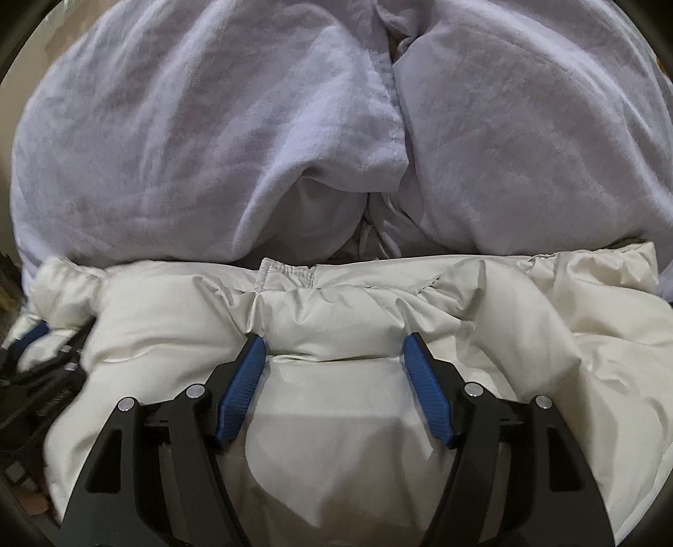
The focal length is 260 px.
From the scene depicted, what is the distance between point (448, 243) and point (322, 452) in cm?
15.4

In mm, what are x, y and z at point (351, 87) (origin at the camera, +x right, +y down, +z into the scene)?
(8, -100, 114)

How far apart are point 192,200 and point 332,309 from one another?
0.107 meters

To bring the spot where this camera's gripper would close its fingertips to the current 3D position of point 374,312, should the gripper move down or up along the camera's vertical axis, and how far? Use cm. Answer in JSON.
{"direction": "up", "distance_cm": 2.0}

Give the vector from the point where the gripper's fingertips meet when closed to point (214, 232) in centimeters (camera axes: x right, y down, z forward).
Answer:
(-7.7, -6.2, 1.9)

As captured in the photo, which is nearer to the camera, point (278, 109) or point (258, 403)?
point (258, 403)

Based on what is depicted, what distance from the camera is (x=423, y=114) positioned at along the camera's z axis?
0.116 m

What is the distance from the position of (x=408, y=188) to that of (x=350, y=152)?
5.1cm

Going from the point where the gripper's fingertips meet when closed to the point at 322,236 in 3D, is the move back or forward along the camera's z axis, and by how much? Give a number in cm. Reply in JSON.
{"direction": "forward", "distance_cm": 3.6}

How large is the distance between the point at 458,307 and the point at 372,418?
6.7 centimetres

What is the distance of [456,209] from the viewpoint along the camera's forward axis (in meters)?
0.154

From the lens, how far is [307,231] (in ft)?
0.528

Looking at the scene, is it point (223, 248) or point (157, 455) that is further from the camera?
point (223, 248)

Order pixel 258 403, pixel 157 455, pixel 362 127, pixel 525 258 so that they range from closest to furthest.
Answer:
1. pixel 157 455
2. pixel 258 403
3. pixel 362 127
4. pixel 525 258

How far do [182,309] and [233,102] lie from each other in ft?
0.360

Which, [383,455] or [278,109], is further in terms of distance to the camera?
[278,109]

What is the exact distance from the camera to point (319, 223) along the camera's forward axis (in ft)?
0.520

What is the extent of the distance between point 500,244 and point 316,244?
0.126 metres

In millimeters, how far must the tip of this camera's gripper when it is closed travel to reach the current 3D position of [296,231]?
75

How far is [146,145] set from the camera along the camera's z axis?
11.5cm

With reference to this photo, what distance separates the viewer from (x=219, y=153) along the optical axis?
0.123 m

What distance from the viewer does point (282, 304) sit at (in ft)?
0.369

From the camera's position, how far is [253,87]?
0.108 metres

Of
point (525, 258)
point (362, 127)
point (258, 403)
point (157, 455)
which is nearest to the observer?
point (157, 455)

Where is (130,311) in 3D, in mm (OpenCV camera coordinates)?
(-108, 20, 103)

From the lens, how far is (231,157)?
0.410 ft

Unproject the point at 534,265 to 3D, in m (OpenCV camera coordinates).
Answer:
(0.118, -0.005, 0.121)
